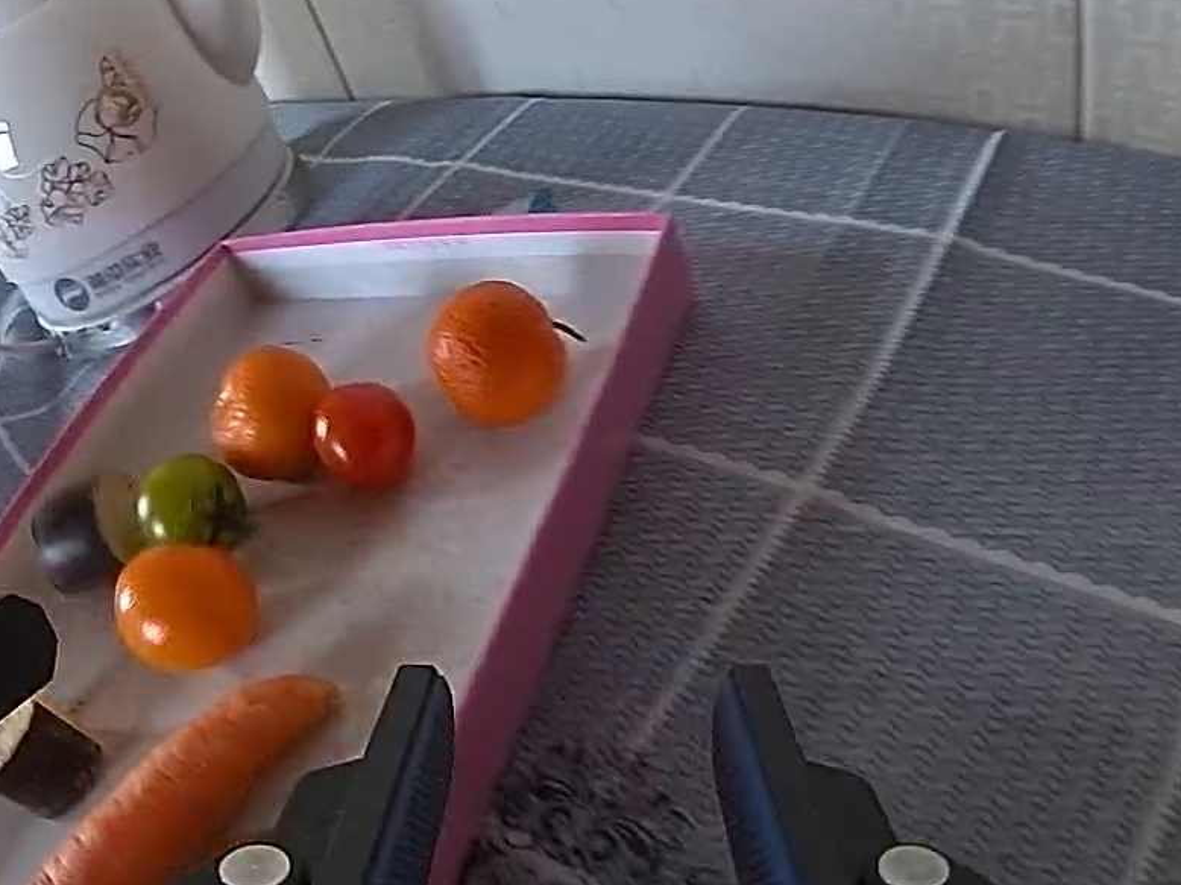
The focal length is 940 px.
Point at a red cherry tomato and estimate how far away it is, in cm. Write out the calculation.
Location: (360, 419)
Edges: (365, 383), (365, 489)
Apparent span = 489 - 383 = 106 px
Physical span ≈ 2.9 cm
Distance from the camera = focal length · physical span / apparent span = 940 · 2.9 / 106 = 25.7 cm
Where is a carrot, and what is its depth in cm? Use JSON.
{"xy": [166, 817], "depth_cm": 18.1}
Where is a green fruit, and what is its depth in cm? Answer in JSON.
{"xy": [192, 503], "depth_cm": 24.3}
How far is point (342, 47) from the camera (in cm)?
47.9
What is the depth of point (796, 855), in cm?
8.2
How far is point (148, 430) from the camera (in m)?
0.312
